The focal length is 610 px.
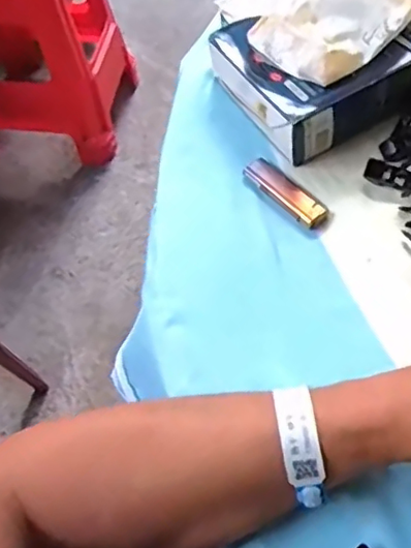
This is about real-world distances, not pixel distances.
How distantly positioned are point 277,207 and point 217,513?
24.5 cm

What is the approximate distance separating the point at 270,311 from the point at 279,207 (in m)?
0.10

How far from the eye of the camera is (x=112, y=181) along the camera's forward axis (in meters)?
1.70

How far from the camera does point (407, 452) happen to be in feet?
1.08

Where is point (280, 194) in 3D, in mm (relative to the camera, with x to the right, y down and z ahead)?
(63, -67, 505)

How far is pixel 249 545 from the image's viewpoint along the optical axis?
0.38 m

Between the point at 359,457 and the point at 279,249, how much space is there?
0.19 meters

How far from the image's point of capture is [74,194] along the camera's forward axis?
1.74 meters

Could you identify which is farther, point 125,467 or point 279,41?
point 279,41

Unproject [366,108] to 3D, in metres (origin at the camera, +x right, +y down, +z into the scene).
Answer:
(0.139, -0.143, 0.511)

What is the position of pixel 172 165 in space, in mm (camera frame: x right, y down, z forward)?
(-28, -95, 535)

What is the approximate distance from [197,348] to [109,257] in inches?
45.16

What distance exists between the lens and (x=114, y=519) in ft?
1.18

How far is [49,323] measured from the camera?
1.49m

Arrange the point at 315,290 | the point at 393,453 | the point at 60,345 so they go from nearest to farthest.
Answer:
the point at 393,453
the point at 315,290
the point at 60,345

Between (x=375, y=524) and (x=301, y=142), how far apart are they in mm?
290

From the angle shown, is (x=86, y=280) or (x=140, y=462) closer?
(x=140, y=462)

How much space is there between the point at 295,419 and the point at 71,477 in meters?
0.13

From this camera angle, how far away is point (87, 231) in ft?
5.24

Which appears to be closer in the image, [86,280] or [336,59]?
[336,59]

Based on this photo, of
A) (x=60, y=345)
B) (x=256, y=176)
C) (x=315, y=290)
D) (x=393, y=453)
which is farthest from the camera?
(x=60, y=345)

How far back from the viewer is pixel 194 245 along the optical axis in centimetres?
49.1

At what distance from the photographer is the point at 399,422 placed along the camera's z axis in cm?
32.8
